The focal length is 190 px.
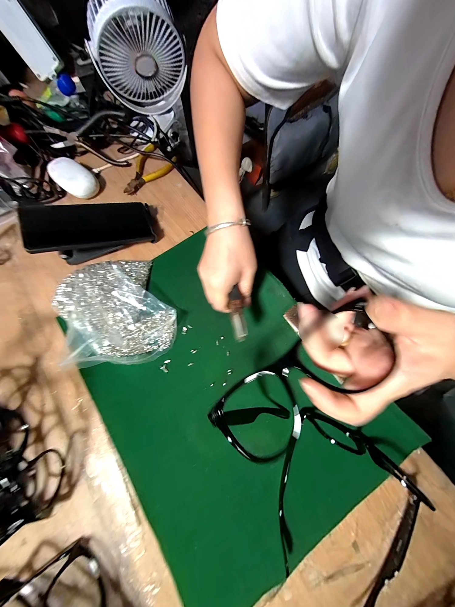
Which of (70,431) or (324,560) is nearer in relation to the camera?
(324,560)

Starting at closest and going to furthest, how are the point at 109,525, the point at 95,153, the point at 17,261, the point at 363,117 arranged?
the point at 363,117 → the point at 109,525 → the point at 17,261 → the point at 95,153

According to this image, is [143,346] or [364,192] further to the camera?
[143,346]

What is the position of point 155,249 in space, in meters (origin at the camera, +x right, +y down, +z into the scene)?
(-0.125, -0.093, 0.334)

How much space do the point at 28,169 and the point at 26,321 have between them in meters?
0.317

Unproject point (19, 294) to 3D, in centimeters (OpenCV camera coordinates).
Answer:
(-34.2, -1.5, 31.8)

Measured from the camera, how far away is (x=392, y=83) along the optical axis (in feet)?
0.457

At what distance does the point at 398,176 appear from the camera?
15.8cm

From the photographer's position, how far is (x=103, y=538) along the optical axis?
0.224 meters

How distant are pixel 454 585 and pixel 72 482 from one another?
1.448 ft

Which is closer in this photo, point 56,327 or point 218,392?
point 218,392

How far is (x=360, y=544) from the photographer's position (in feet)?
0.705

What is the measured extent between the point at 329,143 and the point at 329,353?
142.8 cm

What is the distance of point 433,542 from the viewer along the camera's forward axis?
214 millimetres

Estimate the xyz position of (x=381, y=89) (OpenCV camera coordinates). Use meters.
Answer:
(0.115, -0.161, 0.145)

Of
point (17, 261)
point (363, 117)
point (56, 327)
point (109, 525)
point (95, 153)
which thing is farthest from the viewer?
point (95, 153)

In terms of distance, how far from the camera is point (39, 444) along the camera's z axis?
251 millimetres

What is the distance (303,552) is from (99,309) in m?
0.382

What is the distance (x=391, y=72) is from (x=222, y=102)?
6.07 inches

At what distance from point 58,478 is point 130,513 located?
0.101 metres

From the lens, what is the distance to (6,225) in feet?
1.157

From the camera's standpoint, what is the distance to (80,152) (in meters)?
0.390

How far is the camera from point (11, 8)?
41.0cm
